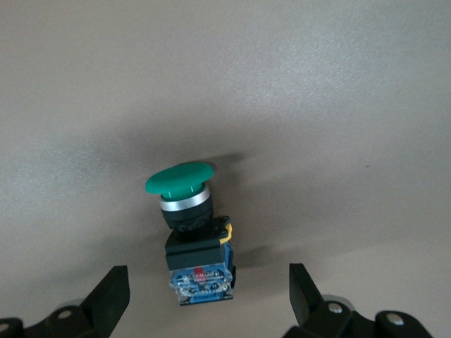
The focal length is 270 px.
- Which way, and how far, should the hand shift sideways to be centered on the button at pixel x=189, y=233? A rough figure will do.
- Left: 10 mm.
